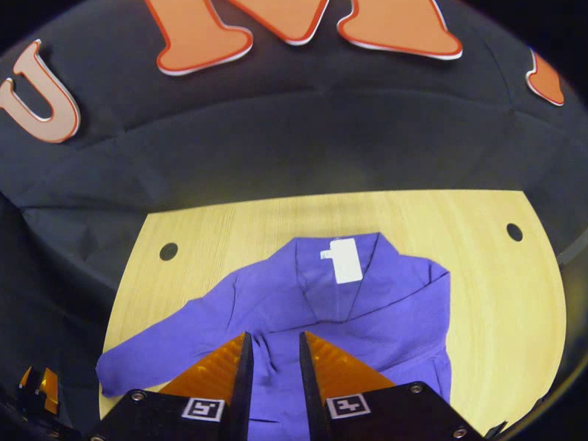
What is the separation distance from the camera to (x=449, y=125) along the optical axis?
0.293 meters

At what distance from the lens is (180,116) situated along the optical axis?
285 mm

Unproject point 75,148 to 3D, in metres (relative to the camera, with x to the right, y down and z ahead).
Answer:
(-0.394, -0.171, 0.282)

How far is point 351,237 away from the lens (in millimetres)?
466

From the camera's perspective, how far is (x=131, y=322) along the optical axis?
0.389 metres

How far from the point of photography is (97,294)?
25.29 inches

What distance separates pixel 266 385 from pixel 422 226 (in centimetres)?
45.5

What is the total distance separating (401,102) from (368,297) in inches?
13.81

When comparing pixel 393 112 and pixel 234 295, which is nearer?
pixel 393 112

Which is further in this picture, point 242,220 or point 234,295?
point 242,220

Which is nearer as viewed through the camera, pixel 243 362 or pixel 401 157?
pixel 243 362

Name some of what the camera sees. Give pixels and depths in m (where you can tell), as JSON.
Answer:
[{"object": "wooden table", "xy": [503, 301]}, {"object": "white neck label", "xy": [344, 259], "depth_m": 0.439}, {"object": "purple collared garment", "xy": [370, 317], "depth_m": 0.347}]

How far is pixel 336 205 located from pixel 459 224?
300 millimetres

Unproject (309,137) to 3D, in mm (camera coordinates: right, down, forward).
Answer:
(26, -146, 351)

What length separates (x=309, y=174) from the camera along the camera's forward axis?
46.5cm

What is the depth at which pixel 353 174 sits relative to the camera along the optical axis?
463 mm

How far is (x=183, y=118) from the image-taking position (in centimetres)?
28.8

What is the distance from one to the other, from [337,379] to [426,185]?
517mm
